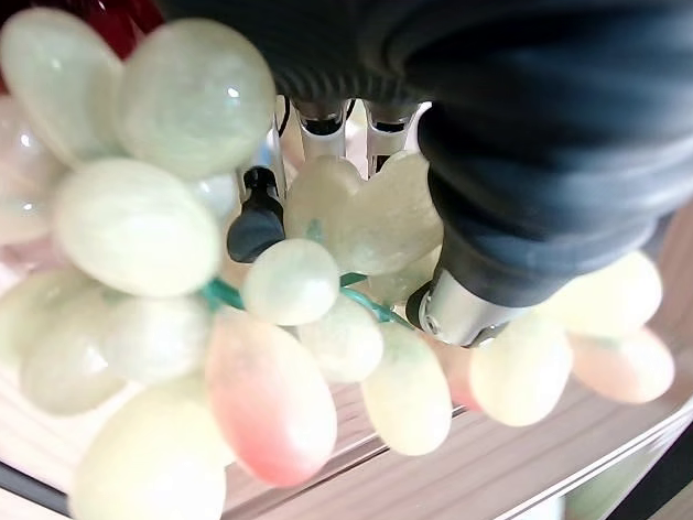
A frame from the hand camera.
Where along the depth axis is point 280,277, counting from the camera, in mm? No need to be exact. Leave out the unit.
81
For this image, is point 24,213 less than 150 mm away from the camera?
Yes
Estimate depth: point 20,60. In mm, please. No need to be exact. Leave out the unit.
68
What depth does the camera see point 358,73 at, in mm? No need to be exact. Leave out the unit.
66
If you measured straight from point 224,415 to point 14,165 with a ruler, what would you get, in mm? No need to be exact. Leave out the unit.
70
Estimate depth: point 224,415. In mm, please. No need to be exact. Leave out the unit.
82
